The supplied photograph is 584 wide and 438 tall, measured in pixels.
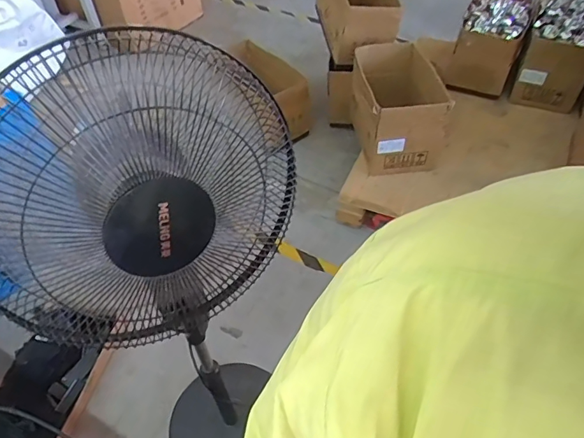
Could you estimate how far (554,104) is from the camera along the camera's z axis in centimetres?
184.8

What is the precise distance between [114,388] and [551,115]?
1825 millimetres

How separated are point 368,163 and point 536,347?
1.411 metres

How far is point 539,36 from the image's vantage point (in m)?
1.797

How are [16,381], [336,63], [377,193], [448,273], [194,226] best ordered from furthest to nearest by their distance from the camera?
[336,63] → [377,193] → [16,381] → [194,226] → [448,273]

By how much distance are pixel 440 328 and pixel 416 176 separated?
142.1 cm

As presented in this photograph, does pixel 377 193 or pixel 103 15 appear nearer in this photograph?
pixel 377 193

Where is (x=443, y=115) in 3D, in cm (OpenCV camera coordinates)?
(45.8, -31.4, 141.5)

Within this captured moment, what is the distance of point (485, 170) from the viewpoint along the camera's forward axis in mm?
1657

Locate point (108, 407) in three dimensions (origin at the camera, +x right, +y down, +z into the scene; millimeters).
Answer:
(-469, 480, 1192)

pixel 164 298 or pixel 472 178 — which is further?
pixel 472 178

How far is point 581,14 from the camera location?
6.296 feet

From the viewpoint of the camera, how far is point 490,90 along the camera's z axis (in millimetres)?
2172

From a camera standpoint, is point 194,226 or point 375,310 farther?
point 194,226

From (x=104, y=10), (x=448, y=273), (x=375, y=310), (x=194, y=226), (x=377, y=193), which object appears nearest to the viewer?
(x=448, y=273)

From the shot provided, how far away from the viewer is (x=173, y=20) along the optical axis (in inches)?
88.69

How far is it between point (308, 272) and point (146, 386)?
0.567m

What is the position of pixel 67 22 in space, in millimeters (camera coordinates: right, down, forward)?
(-1083, -950, 2259)

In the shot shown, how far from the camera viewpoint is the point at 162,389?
4.178 feet

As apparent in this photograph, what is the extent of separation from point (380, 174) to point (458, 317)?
142.4 centimetres

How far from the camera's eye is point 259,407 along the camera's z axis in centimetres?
35.3

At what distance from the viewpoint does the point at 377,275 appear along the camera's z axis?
23.2cm

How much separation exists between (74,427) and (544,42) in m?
1.985
